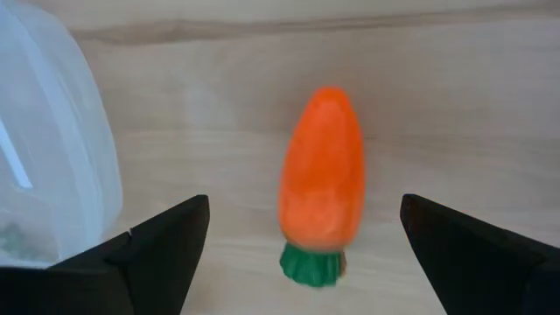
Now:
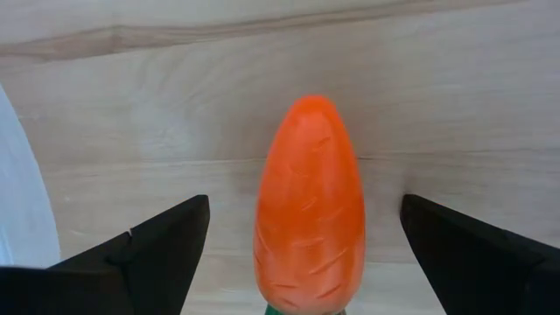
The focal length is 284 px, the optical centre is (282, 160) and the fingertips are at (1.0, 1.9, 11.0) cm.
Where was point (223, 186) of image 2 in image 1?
[256, 152]
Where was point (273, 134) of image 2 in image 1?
[297, 114]
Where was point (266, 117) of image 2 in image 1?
[292, 100]
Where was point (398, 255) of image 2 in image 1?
[390, 217]
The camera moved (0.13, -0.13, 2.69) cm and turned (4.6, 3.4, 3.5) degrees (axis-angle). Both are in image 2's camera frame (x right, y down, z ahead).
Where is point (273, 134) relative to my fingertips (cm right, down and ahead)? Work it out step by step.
In image 1: (297, 114)
Lens distortion: small
Without the rotation = (297, 114) rotated by (-4.6, -3.4, -3.5) degrees = (278, 137)
Shift in x = 278 − 273 = 5 px, too small to triangulate
Depth ≈ 9.9 cm
Right of the camera = (x − centre x) × depth / focal length = (273 − 282) × 9.9 / 284 = -0.3 cm
Down from the camera = (y − centre y) × depth / focal length = (134 − 160) × 9.9 / 284 = -0.9 cm
Offset = (right, down, depth) − fingertips = (-0.3, -0.9, 9.9) − (1.0, 1.9, 11.0) = (-1.3, -2.8, -1.1) cm
Would closing now pinch that exact spot? no
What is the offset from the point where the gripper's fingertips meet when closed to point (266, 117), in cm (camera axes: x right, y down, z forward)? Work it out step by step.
In image 1: (292, 100)
Lens distortion: small
Without the rotation = (292, 100) rotated by (-4.6, -3.4, -3.5) degrees = (272, 123)
Shift in x = 272 − 266 = 6 px, too small to triangulate
Depth ≈ 9.8 cm
Right of the camera = (x − centre x) × depth / focal length = (266 − 282) × 9.8 / 284 = -0.6 cm
Down from the camera = (y − centre y) × depth / focal length = (117 − 160) × 9.8 / 284 = -1.5 cm
Offset = (right, down, depth) − fingertips = (-0.6, -1.5, 9.8) − (1.0, 1.9, 11.0) = (-1.6, -3.4, -1.2) cm
Would closing now pinch that exact spot? no
